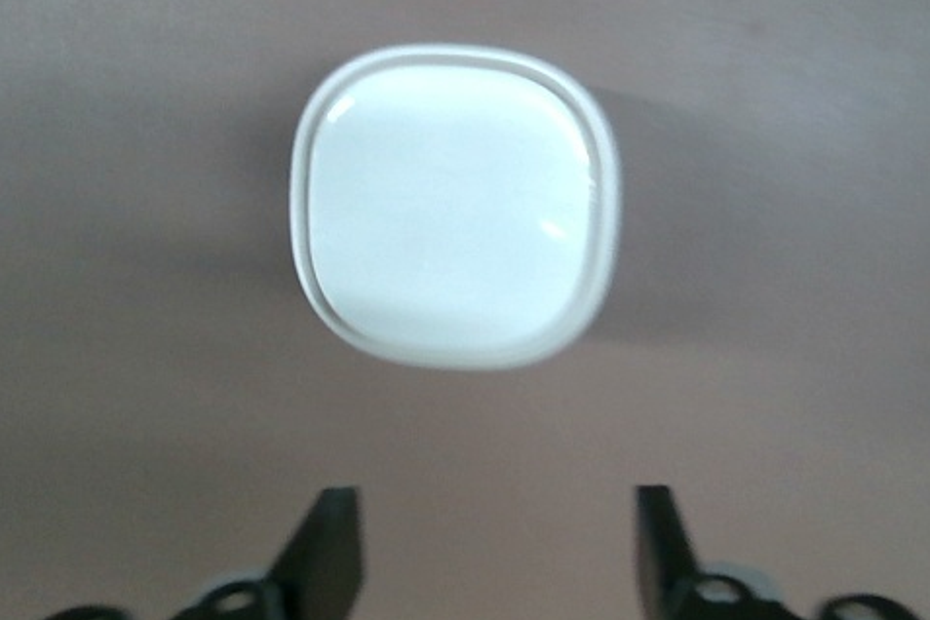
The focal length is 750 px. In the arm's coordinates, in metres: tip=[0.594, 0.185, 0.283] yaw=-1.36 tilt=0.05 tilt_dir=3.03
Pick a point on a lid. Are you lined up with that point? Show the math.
Lid: pixel (457, 172)
Spot straight below the gripper: (534, 307)
Gap right in the picture ≈ -0.028 m
Gap up in the picture ≈ 0.055 m
Picture right, in the arm's axes = (cos(yaw), sin(yaw)) = (cos(-1.36), sin(-1.36)) = (0.209, -0.978)
Picture up, in the arm's axes = (-sin(yaw), cos(yaw)) = (0.978, 0.209)
Move = gap right × picture right + gap up × picture up = -0.028 × (0.209, -0.978) + 0.055 × (0.978, 0.209) = (0.048, 0.039) m
Target = tip + move = (0.594, 0.185) + (0.048, 0.039) = (0.642, 0.224) m
Length of the move = √(0.048² + 0.039²) = 0.062 m
Lined up (within 0.02 m)? 0.062 ≥ 0.02, so no
